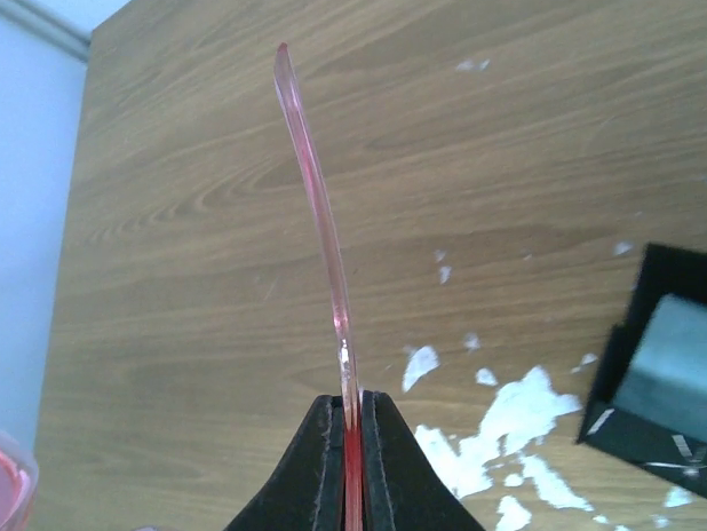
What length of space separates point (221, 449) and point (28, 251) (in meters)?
0.357

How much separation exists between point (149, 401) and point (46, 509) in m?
0.170

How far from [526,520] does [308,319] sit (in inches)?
6.27

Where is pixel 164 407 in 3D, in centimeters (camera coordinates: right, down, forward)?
(-14.7, 11.1, 34.4)

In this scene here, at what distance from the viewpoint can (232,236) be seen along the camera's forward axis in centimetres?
34.0

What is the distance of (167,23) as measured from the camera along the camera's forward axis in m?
0.459

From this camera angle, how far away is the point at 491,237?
234mm

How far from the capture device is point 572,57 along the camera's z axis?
0.230m

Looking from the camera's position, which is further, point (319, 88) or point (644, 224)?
point (319, 88)

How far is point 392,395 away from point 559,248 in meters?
0.115

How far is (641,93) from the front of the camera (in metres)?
0.210

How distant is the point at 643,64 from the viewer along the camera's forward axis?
0.212m

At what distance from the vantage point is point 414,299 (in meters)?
0.250

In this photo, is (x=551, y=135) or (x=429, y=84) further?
(x=429, y=84)

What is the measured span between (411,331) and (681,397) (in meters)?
0.123

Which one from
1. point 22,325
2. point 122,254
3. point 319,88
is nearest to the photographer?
point 319,88

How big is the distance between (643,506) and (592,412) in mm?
49

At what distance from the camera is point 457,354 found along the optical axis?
23.1 centimetres

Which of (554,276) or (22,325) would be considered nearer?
(554,276)

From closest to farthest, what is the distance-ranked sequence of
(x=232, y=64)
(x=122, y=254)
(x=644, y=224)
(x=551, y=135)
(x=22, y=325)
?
(x=644, y=224) < (x=551, y=135) < (x=232, y=64) < (x=122, y=254) < (x=22, y=325)

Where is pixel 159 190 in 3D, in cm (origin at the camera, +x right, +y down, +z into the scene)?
(-17.7, -6.8, 40.6)

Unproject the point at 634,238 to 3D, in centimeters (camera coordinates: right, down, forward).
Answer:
(12.6, -1.2, 20.0)

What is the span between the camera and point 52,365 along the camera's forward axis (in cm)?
44.7
